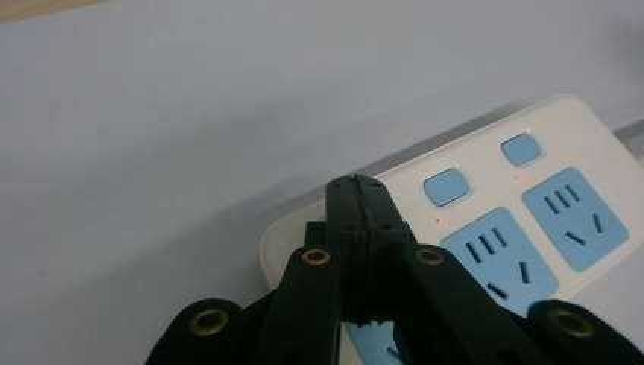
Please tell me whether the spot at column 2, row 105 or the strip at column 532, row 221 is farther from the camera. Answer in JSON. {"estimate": "spot at column 2, row 105"}
